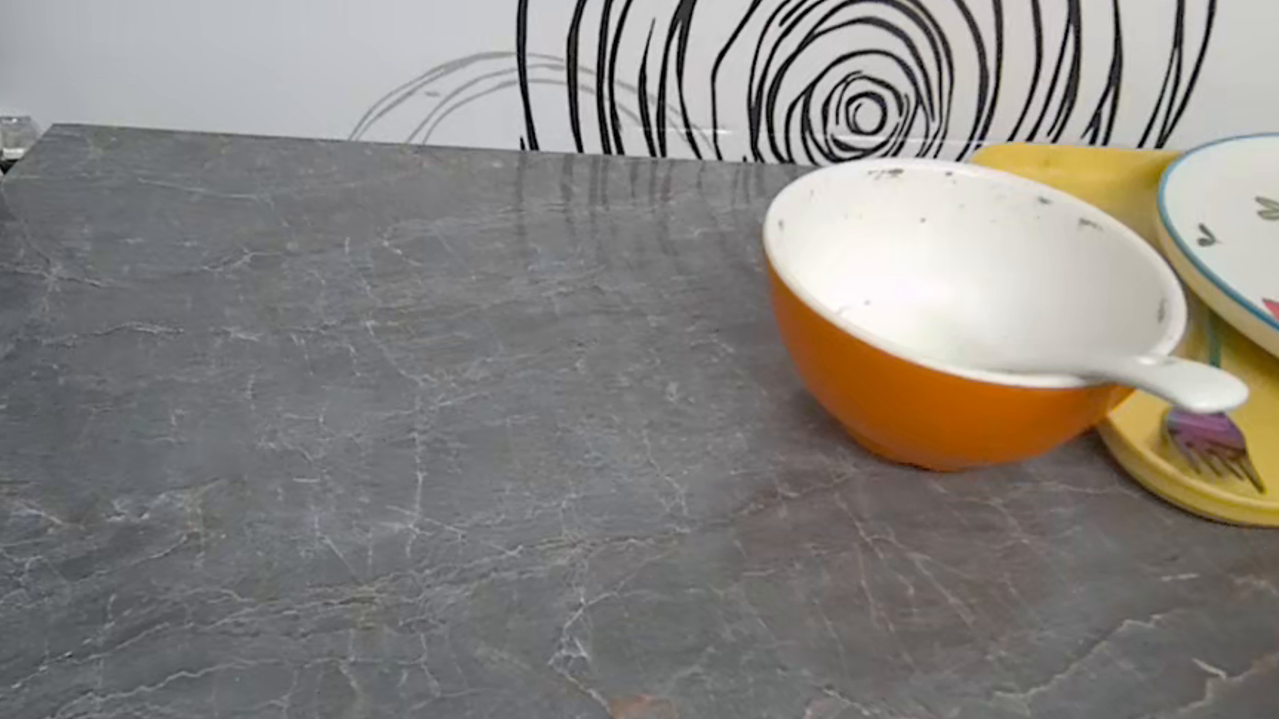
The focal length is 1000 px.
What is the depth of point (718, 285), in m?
0.380
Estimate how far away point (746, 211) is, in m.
0.427
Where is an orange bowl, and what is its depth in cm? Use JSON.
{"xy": [934, 264], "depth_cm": 33.8}
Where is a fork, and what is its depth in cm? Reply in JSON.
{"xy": [1210, 444], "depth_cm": 30.8}
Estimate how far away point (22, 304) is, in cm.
35.4
